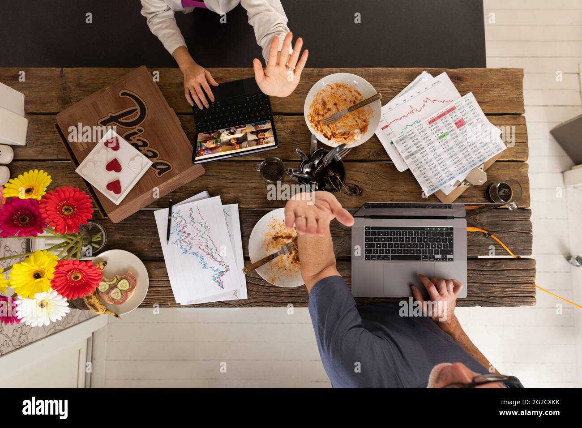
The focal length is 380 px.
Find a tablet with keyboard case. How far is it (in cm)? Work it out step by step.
Location: (234, 123)
Opposite edges: (192, 156), (267, 96)
Apparent size = √((267 − 192)² + (156 − 96)²) = 96 px
Real size ≈ 29.3 cm
Distance from the camera = focal length × real size / apparent size = 380 × 29.3 / 96 = 116.0 cm
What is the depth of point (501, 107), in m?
1.187
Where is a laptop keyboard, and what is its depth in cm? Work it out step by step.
Location: (409, 243)
Opposite edges: (366, 243), (453, 244)
Apparent size = √((453 − 366)² + (244 − 243)²) = 87 px
Real size ≈ 26.6 cm
Distance from the camera = focal length × real size / apparent size = 380 × 26.6 / 87 = 116.2 cm
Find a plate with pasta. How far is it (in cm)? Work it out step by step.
Location: (271, 244)
Opposite edges: (265, 214), (287, 288)
Apparent size = √((287 − 265)² + (288 − 214)²) = 77 px
Real size ≈ 23.3 cm
Distance from the camera = focal length × real size / apparent size = 380 × 23.3 / 77 = 115.0 cm
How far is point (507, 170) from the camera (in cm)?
117.6
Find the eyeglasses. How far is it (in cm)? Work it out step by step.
Location: (488, 380)
Opposite edges: (442, 387), (518, 379)
Apparent size = √((518 − 442)² + (387 − 379)²) = 76 px
Real size ≈ 16.9 cm
Distance from the camera = focal length × real size / apparent size = 380 × 16.9 / 76 = 84.5 cm
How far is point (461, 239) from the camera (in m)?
1.144
